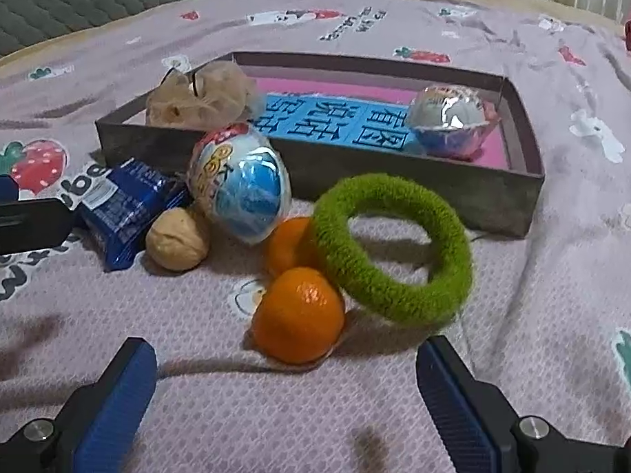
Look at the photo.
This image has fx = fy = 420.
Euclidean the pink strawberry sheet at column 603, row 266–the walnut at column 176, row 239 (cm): 23.4
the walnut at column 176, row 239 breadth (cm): 3.4
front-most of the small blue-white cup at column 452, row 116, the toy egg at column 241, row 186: toy egg
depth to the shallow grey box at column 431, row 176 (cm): 21.6
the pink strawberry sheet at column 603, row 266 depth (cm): 19.0
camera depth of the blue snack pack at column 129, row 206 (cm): 22.0
